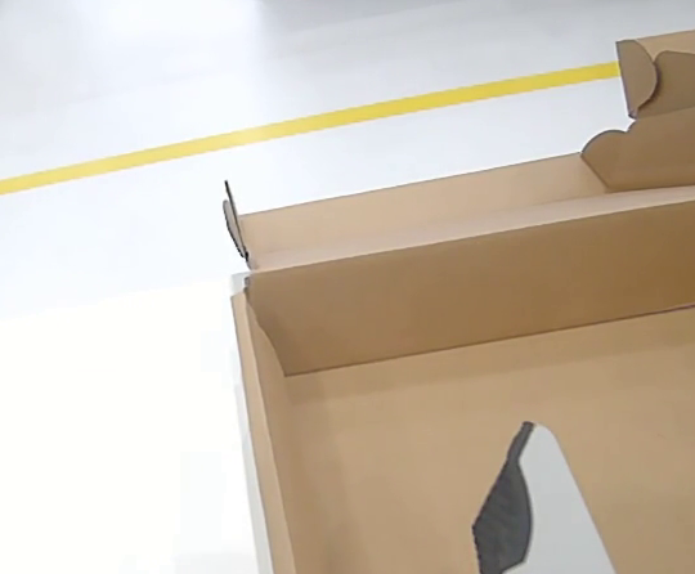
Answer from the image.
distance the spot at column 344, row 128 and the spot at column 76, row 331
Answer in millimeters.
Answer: 1739
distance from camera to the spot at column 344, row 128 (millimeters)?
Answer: 2055
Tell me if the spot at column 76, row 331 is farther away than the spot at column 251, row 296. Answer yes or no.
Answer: yes
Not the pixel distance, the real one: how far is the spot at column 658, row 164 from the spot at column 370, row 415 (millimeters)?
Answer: 321
